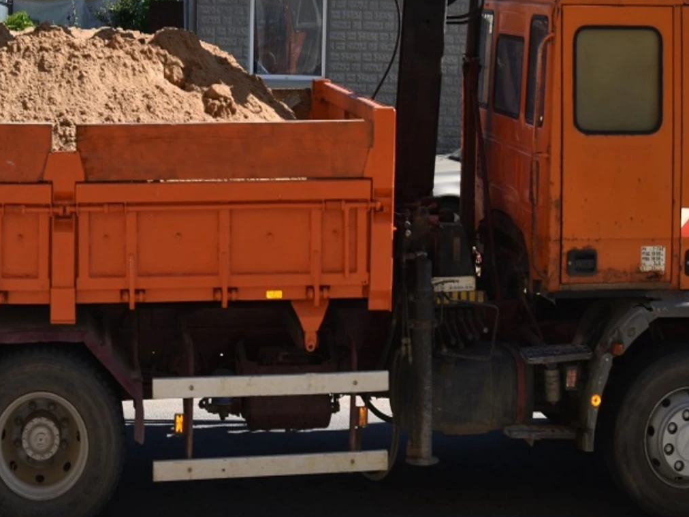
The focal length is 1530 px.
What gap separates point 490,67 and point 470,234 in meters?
0.97

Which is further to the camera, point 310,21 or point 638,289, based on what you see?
point 310,21

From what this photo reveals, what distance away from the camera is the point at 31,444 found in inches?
282

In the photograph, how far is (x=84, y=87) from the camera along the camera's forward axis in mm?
7538

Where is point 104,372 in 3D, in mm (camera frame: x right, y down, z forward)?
(-1156, 547, 7379)

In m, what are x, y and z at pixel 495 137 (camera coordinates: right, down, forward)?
(0.82, -0.66, 8.29)

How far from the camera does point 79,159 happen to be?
6876 millimetres

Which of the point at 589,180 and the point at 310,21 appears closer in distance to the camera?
the point at 589,180

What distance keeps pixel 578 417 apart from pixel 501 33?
211 centimetres

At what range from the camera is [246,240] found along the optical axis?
706 cm

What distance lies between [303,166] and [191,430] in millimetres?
1403

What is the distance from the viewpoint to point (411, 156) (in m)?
8.55

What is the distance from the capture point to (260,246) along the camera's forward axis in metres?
7.07

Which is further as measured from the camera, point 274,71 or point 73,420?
point 274,71

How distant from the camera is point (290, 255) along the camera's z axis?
709 centimetres

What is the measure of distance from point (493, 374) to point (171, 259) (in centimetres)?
173

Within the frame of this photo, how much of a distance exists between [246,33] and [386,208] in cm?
1819

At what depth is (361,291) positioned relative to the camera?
716 cm

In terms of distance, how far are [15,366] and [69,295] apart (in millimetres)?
449

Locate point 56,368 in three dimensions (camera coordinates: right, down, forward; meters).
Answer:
(-1.34, 0.51, 7.12)

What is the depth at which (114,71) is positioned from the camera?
7694 mm
